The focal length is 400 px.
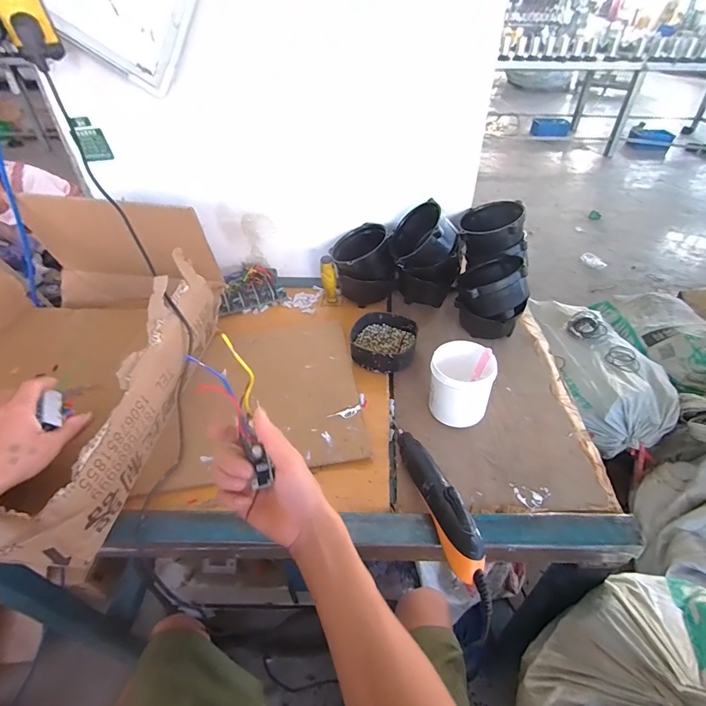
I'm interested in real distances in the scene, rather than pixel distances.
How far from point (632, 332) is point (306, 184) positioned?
1.613 meters

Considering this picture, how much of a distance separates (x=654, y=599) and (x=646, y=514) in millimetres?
794

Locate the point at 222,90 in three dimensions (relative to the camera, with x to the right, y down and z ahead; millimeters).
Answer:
(-234, -475, 762)

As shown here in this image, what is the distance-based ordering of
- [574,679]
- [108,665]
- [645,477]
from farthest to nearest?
[645,477] > [108,665] > [574,679]

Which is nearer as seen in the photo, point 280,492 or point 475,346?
point 280,492

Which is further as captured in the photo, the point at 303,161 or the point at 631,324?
the point at 631,324

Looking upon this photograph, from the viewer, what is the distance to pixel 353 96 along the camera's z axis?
0.811m

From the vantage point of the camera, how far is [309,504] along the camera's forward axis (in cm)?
38.1

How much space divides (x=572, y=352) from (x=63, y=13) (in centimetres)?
159.8

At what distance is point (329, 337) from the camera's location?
0.796m

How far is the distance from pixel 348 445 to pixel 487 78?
72.2cm

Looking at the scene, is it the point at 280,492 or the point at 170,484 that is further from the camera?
the point at 170,484

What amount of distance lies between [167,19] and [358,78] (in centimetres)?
32.6

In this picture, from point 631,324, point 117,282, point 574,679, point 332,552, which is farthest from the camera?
point 631,324

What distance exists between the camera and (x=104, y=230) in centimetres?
83.1

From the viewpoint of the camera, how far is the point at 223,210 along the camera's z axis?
0.905 meters

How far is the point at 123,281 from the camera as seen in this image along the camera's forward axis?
36.17 inches

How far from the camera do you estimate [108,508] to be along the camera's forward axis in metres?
0.502

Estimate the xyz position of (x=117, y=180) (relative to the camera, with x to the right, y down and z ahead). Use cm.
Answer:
(-49.2, -36.0, 88.4)

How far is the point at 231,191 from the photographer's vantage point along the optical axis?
2.887 ft

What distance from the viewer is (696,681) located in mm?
420

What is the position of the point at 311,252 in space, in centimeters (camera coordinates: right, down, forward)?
(-9.7, -23.7, 97.4)

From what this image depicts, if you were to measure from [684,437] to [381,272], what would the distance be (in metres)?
1.306
